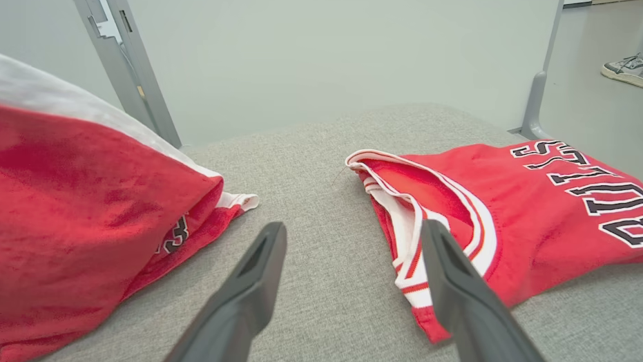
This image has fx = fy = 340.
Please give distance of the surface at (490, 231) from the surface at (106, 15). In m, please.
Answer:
0.685 m
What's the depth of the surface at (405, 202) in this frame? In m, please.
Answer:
0.236 m
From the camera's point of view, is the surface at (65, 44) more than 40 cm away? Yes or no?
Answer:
Yes
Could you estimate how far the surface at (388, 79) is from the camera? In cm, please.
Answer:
80.0 cm
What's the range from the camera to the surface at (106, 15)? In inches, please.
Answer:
23.6 in
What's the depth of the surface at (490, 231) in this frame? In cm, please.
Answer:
20.6 cm
